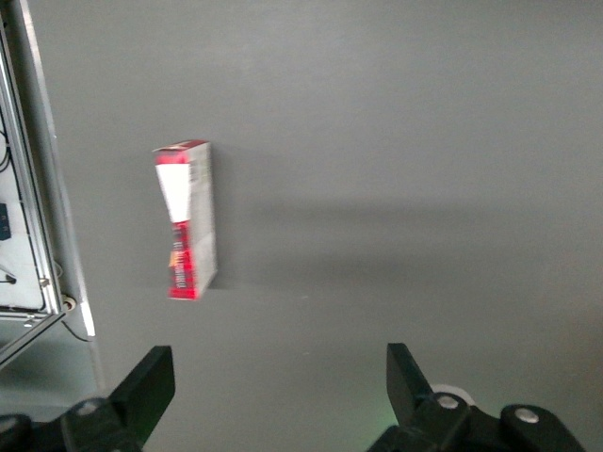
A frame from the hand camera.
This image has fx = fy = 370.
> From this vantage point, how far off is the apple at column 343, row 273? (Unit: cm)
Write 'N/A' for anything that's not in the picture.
N/A
> Find the depth of the red cookie box at column 189, row 219. (Unit: cm)
Write 'N/A' for anything that's not in the picture.
49.0
> What distance separates pixel column 165, row 116 from the camera? (Unit: cm)
53.5
> Tell me how far into the scene pixel column 201, row 164 sits, measured from the camera. (Unit: cm)
51.4
